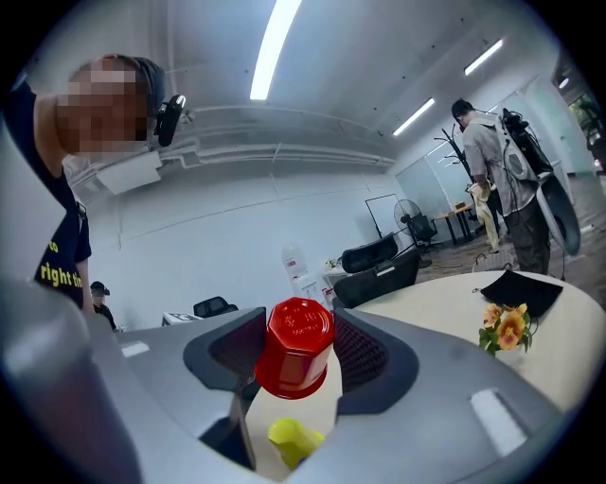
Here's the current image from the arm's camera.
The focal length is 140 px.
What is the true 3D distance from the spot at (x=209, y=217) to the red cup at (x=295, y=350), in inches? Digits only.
88.1

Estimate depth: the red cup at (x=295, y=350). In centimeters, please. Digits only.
9.2

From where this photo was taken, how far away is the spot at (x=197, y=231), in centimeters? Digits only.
173.2

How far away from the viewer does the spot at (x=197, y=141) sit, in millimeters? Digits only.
1453

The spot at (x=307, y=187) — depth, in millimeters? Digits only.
2669

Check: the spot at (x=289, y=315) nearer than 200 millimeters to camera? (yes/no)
yes

